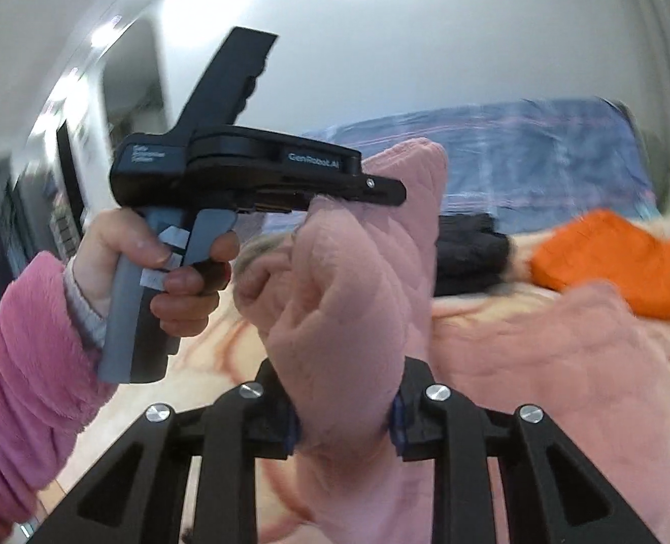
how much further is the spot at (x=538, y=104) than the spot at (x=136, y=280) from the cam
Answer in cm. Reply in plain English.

73.8 cm more distance.

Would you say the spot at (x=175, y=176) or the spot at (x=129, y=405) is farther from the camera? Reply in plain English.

The spot at (x=129, y=405).

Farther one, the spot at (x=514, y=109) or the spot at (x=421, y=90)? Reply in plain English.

Farther: the spot at (x=421, y=90)

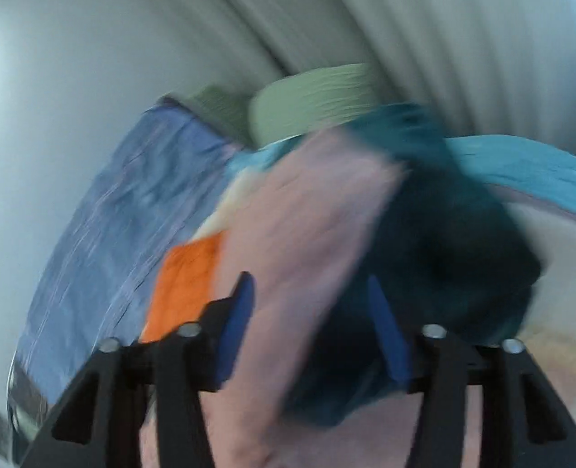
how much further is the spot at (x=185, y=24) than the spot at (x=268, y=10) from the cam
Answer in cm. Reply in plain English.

30.1 cm more distance.

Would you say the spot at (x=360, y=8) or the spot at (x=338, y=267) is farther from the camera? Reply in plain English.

The spot at (x=360, y=8).

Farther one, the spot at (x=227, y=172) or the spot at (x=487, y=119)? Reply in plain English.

Farther: the spot at (x=227, y=172)

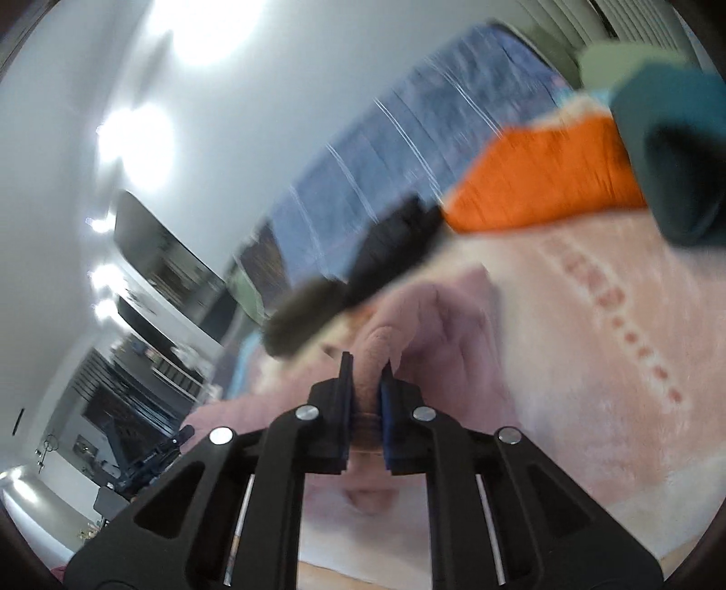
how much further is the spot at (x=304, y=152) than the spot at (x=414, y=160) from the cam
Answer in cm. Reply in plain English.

31.5 cm more distance.

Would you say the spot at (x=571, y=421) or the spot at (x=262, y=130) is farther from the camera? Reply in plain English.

The spot at (x=262, y=130).

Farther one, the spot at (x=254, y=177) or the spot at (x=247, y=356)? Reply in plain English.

Farther: the spot at (x=254, y=177)

